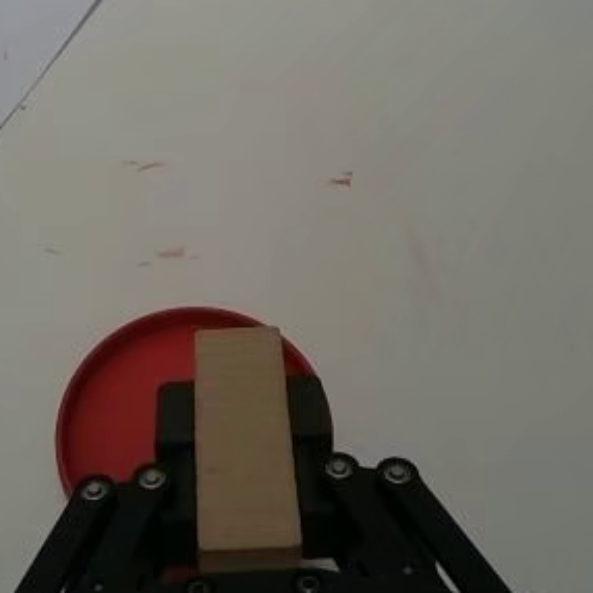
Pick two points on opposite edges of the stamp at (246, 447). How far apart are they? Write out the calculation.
True span ≈ 1.7 cm
Edge pixels: (196, 452), (291, 444)
Span in the image = √((291 − 196)² + (452 − 444)²) = 95 px
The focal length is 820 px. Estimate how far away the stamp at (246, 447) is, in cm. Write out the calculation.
Depth = focal length × true span / span in the image = 820 × 1.7 / 95 = 14.7 cm
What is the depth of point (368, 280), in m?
0.230
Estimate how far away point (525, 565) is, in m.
0.183
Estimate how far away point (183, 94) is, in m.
0.275
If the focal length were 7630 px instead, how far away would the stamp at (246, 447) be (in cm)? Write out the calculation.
Depth = focal length × true span / span in the image = 7630 × 1.7 / 95 = 136.5 cm
